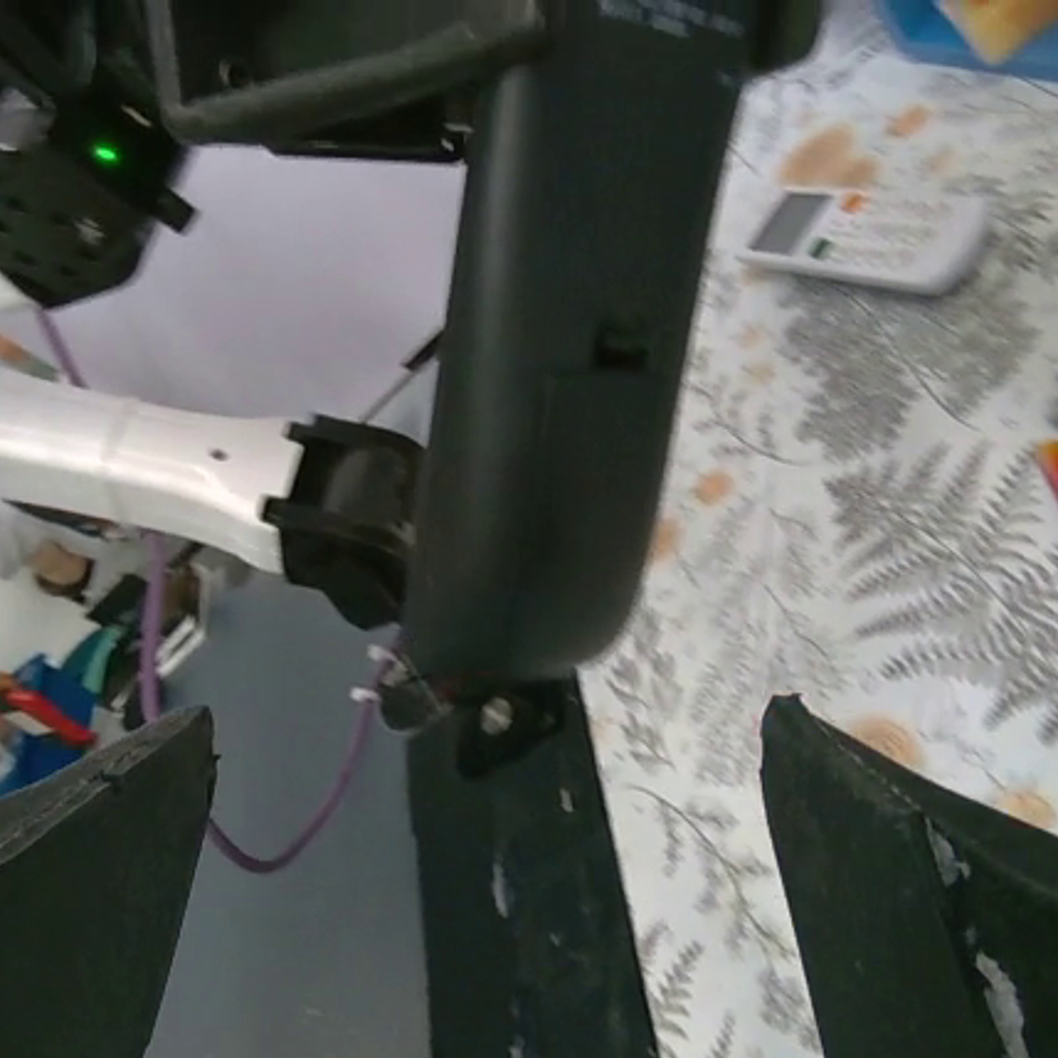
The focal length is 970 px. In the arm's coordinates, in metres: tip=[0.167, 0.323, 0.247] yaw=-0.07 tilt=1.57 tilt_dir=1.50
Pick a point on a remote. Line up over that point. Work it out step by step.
Remote: at (854, 235)
Spot straight below the gripper: (1045, 1043)
Offset right in the image ≈ 0.046 m, after correcting for the viewing angle (in raw pixels, the point is left of the landing spot)
Offset up in the image ≈ 0.345 m
Image right, in the arm's axes = (cos(yaw), sin(yaw)) = (cos(-0.07), sin(-0.07)) = (0.998, -0.070)
Image up, in the arm's axes = (-sin(yaw), cos(yaw)) = (0.070, 0.998)
Move = offset right × image right + offset up × image up = 0.046 × (0.998, -0.070) + 0.345 × (0.070, 0.998) = (0.070, 0.341) m
New position = tip + move = (0.167, 0.323) + (0.070, 0.341) = (0.237, 0.664) m
Distance to move = √(0.070² + 0.341²) = 0.348 m
Lined up to begin with (within 0.02 m)? 0.348 ≥ 0.02, so no
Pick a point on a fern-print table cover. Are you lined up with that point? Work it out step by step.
Fern-print table cover: at (866, 553)
Spot straight below the gripper: (1045, 1043)
Offset right in the image ≈ -0.003 m
Offset up in the image ≈ 0.190 m
Image right, in the arm's axes = (cos(yaw), sin(yaw)) = (cos(-0.07), sin(-0.07)) = (0.998, -0.070)
Image up, in the arm's axes = (-sin(yaw), cos(yaw)) = (0.070, 0.998)
Move = offset right × image right + offset up × image up = -0.003 × (0.998, -0.070) + 0.190 × (0.070, 0.998) = (0.010, 0.190) m
New position = tip + move = (0.167, 0.323) + (0.010, 0.190) = (0.177, 0.513) m
Distance to move = √(0.010² + 0.190²) = 0.190 m
Lined up (within 0.02 m)? 0.190 ≥ 0.02, so no
